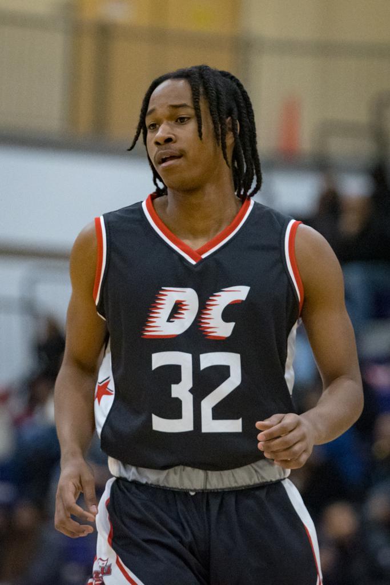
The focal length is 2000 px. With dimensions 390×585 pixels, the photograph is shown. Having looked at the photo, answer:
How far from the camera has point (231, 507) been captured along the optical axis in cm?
603

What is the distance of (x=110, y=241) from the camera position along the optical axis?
251 inches

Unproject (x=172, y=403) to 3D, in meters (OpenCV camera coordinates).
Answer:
(-0.07, 0.34, 6.03)

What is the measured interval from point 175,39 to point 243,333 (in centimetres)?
1847

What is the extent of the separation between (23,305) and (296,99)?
6.31m

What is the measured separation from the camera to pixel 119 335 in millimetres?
6290

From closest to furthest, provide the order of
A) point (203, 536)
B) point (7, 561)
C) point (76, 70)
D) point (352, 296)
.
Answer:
point (203, 536) < point (7, 561) < point (352, 296) < point (76, 70)

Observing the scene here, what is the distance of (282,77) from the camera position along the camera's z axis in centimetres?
2433

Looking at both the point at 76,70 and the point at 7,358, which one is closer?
the point at 7,358

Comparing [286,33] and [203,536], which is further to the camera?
[286,33]

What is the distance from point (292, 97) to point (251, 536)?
19.0m

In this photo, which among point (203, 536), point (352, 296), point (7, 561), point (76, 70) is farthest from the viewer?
point (76, 70)

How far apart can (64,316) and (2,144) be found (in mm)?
2850

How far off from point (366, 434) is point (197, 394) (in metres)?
10.2

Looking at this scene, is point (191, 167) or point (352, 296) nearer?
point (191, 167)

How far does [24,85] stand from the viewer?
23724 mm

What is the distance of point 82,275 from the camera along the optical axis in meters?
6.41

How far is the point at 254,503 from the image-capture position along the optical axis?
6.08 meters

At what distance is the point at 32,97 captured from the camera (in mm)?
23740

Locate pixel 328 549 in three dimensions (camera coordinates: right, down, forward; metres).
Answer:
(0.91, 1.76, 13.67)

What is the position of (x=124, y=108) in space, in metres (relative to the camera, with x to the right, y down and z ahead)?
(-0.86, -2.24, 24.40)

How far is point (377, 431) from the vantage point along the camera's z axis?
15.4 metres

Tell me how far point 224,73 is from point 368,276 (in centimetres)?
1133
